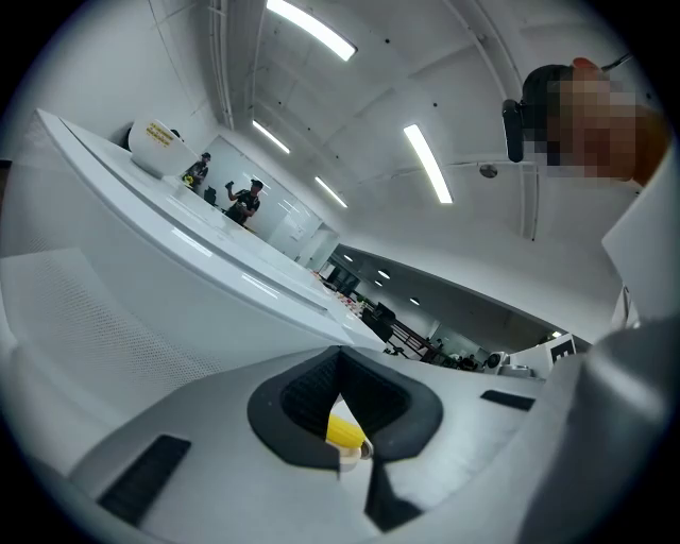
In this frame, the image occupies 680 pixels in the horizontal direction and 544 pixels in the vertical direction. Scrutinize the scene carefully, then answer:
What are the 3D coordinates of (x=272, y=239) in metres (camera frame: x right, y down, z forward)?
(-2.097, -0.937, 4.844)

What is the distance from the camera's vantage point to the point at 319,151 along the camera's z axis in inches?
158.41

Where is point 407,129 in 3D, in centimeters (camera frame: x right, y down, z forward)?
(76.6, -156.0, 136.7)

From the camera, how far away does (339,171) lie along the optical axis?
14.654ft

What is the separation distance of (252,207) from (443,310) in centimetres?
704.5

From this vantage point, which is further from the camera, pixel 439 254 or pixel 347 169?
pixel 347 169

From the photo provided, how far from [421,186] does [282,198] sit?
3979 millimetres

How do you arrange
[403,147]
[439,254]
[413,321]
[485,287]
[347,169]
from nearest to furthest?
1. [485,287]
2. [403,147]
3. [439,254]
4. [347,169]
5. [413,321]

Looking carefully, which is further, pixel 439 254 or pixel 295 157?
pixel 295 157

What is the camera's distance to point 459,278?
8.443 ft

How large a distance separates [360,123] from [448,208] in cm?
262.5

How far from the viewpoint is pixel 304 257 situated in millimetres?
5406

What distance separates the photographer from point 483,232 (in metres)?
2.49

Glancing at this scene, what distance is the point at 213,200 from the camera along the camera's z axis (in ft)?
11.11

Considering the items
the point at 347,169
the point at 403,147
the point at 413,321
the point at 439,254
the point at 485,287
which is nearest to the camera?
the point at 485,287

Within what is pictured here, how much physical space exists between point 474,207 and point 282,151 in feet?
17.84

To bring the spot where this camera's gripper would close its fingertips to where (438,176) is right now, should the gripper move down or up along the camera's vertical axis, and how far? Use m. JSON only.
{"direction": "up", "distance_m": 1.231}

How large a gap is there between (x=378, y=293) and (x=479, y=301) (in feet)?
12.49

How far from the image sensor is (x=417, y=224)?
145.70 inches

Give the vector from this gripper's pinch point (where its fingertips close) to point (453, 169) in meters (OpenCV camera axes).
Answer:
(2.028, -1.827, 2.114)

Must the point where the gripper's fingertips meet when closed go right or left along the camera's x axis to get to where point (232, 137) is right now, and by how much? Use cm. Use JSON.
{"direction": "left", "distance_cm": 324.6}

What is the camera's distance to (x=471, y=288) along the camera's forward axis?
7.744 feet

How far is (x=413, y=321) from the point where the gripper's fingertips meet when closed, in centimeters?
768.7

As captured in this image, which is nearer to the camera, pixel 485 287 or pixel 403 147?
pixel 485 287

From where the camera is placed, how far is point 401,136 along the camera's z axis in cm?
233.7

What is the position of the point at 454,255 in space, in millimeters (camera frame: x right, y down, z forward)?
(2316, -270, 2807)

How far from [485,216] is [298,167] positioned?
5257mm
